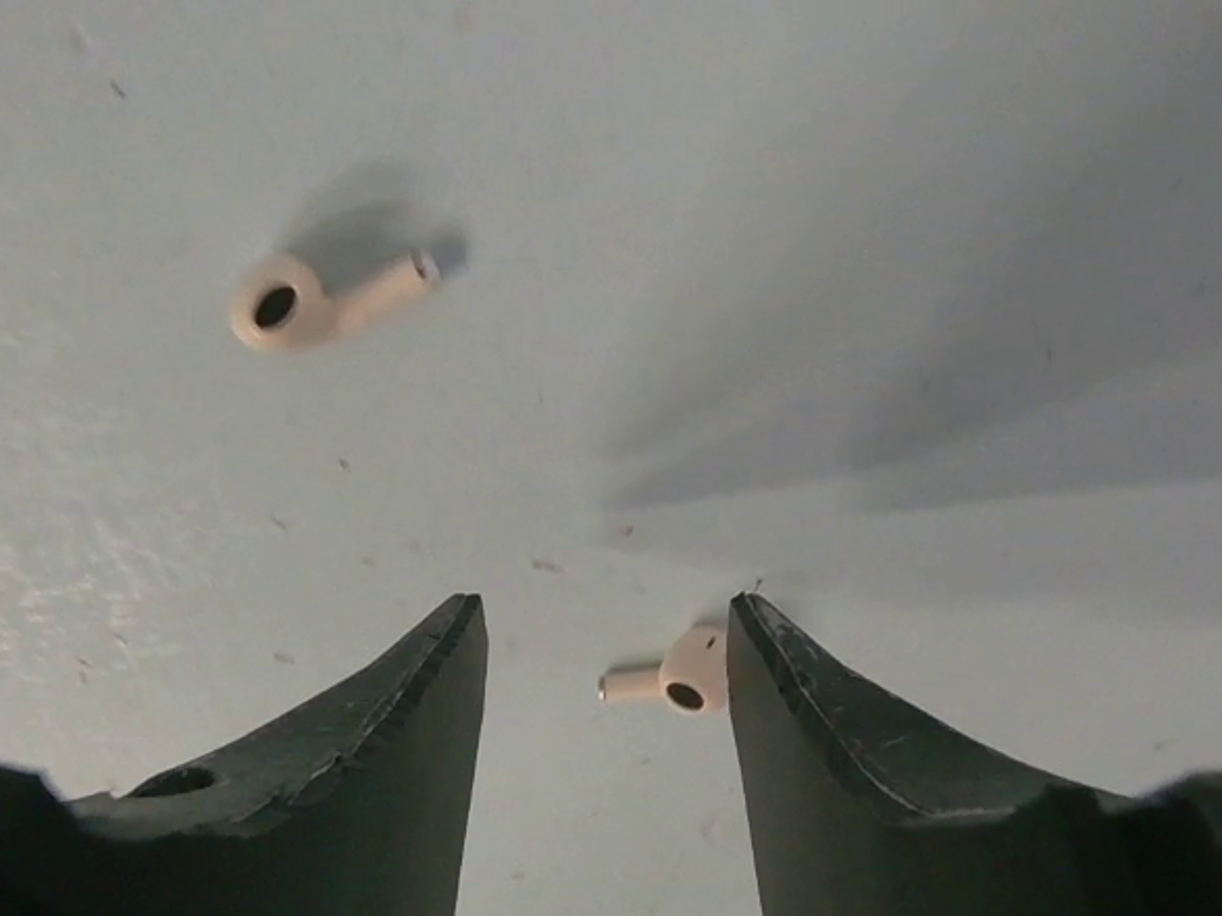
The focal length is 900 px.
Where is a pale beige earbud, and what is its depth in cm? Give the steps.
Location: (286, 317)
Edges: (231, 302), (415, 299)
Size in the image = √((415 − 231)² + (302 − 299)²) = 184 px
Actual size ≈ 2.7 cm
Distance = focal length × actual size / size in the image = 900 × 2.7 / 184 = 13.2 cm
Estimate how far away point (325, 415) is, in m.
0.157
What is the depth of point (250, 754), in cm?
8.0
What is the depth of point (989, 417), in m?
0.153
